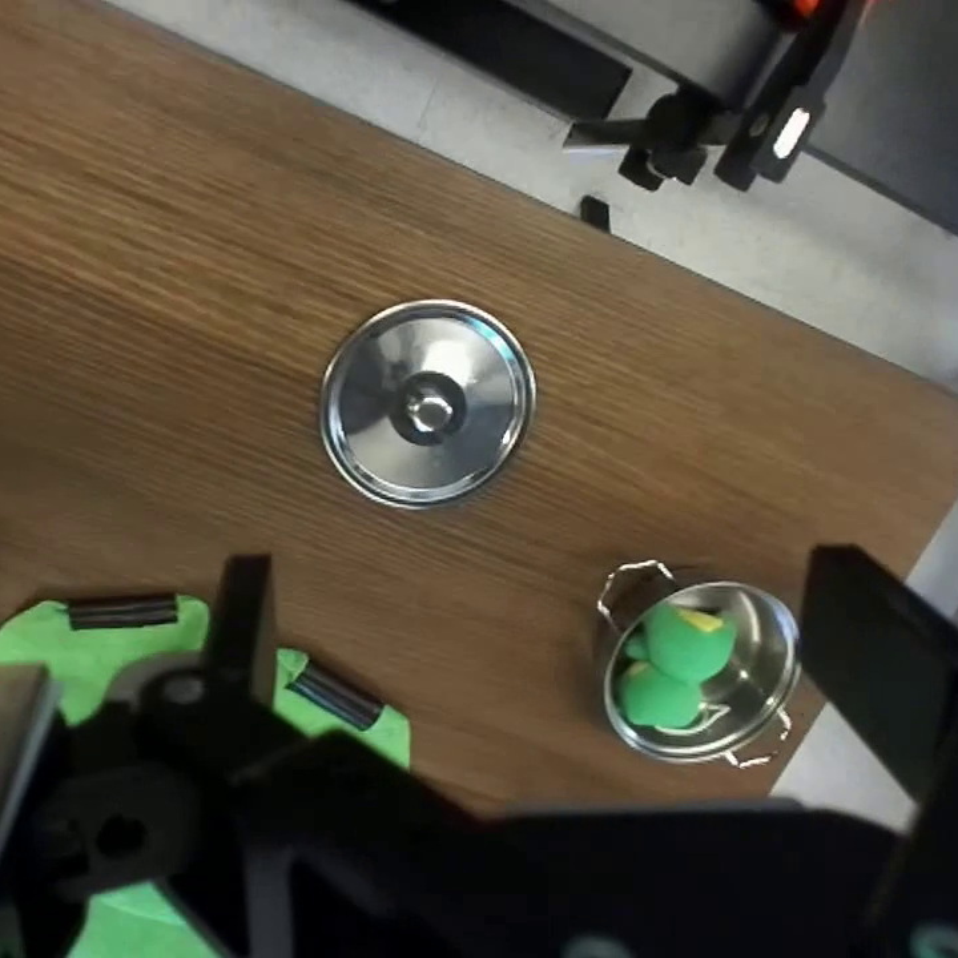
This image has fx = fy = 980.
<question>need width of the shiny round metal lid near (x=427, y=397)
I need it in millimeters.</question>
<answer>Around 98mm, I'd say.</answer>
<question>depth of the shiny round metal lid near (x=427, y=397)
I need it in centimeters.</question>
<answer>Around 43.8cm.</answer>
